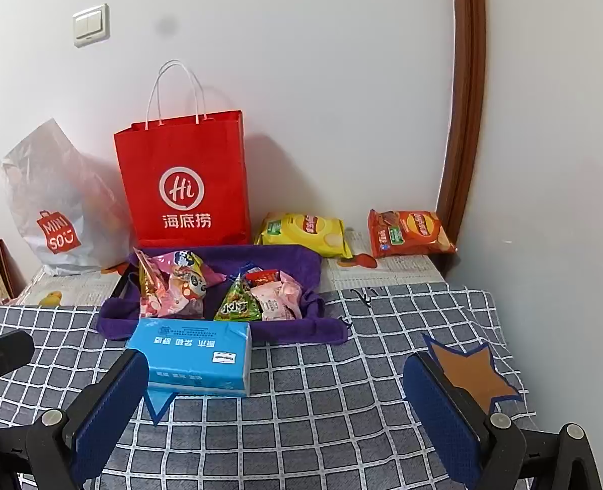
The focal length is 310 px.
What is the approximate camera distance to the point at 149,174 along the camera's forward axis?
0.491 meters

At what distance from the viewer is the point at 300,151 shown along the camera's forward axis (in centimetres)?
62.9

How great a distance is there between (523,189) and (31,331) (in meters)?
0.922

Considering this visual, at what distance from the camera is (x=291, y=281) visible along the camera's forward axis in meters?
0.473

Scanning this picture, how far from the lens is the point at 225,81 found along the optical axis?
0.537m

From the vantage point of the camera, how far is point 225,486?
9.30 inches

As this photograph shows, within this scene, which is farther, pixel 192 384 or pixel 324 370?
pixel 324 370

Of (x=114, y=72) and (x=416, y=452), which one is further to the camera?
(x=114, y=72)

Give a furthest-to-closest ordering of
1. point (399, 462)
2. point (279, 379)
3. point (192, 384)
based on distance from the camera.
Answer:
point (279, 379) > point (192, 384) > point (399, 462)

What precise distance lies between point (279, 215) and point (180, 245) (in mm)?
215

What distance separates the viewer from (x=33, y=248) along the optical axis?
476mm

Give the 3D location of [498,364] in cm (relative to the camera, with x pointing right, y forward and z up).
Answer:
(31.3, 38.8, -17.8)

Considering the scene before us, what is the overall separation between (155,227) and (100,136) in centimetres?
25.8

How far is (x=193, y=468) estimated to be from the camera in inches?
9.80

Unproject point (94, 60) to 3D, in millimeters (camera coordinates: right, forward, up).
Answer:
(-419, 456, 400)

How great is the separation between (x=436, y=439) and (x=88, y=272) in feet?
2.199

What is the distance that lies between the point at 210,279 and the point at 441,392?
0.473 m

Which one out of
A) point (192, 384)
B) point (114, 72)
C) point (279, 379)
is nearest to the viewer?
point (192, 384)

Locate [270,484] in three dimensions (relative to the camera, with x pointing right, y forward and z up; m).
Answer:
(-0.027, 0.246, -0.242)

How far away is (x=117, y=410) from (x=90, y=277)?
581 millimetres

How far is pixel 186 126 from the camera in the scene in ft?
1.489

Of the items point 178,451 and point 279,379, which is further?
point 279,379

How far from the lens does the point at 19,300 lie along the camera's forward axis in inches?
17.40
